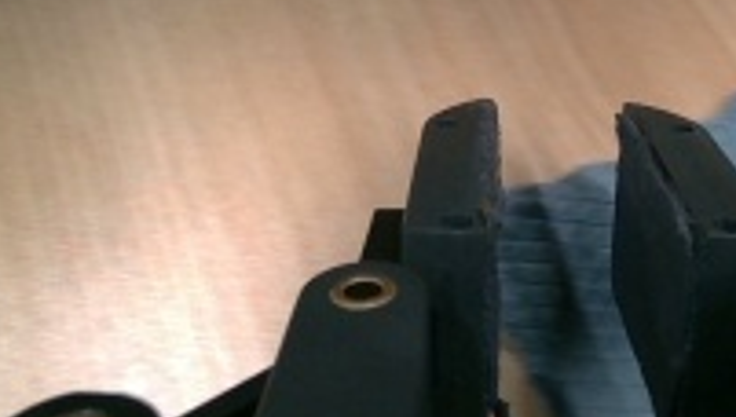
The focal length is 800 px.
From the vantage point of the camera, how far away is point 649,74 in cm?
12.1

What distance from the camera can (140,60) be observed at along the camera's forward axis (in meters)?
0.13

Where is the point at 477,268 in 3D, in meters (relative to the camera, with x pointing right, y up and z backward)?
(0.010, -0.005, -0.072)

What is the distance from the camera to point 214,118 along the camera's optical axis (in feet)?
0.41

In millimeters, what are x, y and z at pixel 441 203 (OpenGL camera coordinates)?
(7, 1, -76)

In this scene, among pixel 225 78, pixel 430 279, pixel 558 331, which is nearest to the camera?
pixel 430 279

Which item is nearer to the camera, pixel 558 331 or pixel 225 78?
pixel 558 331

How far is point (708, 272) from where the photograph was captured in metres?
0.07

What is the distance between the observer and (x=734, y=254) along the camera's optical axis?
65 mm

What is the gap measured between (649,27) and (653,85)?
0.01m

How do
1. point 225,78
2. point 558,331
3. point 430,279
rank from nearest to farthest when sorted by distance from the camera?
point 430,279 < point 558,331 < point 225,78

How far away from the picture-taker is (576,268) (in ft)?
0.36

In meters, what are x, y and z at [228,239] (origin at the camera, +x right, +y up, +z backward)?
(-0.019, -0.004, -0.118)

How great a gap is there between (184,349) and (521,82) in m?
0.06

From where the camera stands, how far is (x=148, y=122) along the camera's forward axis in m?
0.13

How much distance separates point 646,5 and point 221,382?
0.09 metres

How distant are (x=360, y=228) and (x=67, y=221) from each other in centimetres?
4.2

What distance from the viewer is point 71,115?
5.10 inches

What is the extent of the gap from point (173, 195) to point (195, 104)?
0.02m

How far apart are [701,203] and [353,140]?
0.205ft

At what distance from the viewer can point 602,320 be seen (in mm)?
106

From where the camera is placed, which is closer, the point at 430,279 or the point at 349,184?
the point at 430,279

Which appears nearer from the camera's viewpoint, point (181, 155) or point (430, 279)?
point (430, 279)
